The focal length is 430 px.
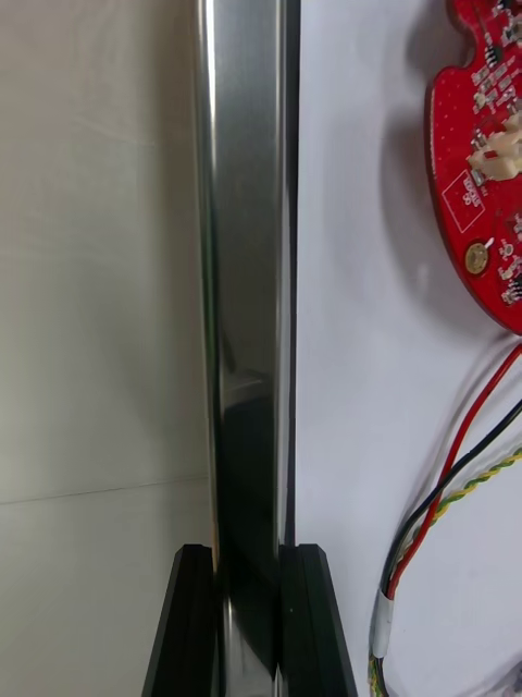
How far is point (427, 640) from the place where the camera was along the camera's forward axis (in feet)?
0.588

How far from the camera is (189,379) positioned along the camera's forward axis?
12.2 centimetres

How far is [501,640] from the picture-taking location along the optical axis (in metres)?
0.186

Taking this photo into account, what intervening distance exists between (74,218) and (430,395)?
0.405ft

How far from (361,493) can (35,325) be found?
121 mm

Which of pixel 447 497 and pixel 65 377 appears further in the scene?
pixel 447 497

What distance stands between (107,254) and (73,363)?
3.1cm

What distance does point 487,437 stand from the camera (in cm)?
15.0

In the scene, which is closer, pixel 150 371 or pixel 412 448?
pixel 150 371

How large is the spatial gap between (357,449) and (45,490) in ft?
0.331

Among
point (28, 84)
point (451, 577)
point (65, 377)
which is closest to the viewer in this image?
point (28, 84)

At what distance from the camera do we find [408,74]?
0.115 metres

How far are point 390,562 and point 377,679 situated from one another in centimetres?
6.8

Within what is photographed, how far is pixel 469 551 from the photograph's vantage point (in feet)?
0.545

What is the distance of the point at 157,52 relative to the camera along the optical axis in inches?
3.80

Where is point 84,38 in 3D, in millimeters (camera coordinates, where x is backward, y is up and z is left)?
(-93, 68, 37)

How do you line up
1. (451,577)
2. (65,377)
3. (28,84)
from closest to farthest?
1. (28,84)
2. (65,377)
3. (451,577)

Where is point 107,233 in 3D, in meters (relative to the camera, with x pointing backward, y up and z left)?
(-0.107, 0.029, 0.036)

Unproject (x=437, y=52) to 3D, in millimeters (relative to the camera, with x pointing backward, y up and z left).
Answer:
(-114, 79, -50)

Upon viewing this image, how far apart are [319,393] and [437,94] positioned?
90 mm

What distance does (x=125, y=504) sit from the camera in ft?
0.434

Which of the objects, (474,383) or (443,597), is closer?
(474,383)

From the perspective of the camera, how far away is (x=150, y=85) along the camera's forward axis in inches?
3.85
